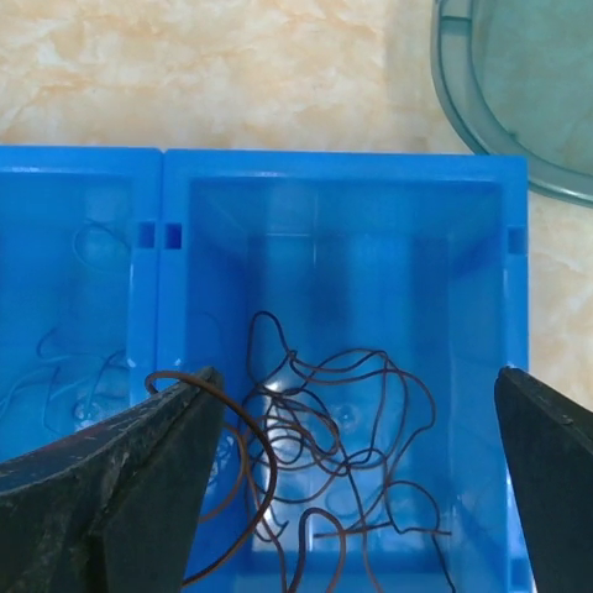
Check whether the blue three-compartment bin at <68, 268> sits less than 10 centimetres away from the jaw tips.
nope
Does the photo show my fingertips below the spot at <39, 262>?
yep
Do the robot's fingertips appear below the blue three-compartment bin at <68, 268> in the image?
yep
